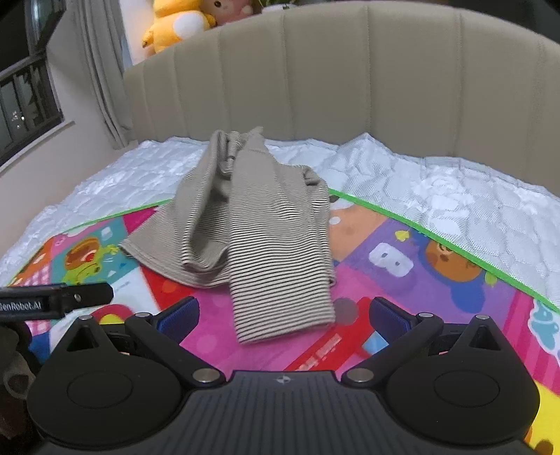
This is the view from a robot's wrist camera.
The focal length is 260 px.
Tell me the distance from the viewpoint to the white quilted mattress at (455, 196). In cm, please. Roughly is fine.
It's roughly 34 centimetres from the lens.
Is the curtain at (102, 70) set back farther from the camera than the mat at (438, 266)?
Yes
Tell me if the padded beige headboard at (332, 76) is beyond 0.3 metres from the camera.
Yes
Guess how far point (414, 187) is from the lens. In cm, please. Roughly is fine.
It's about 37 centimetres away.
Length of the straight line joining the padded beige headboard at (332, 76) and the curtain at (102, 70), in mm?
It's about 1548 millimetres.
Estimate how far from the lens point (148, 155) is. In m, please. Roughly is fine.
About 0.70 metres.
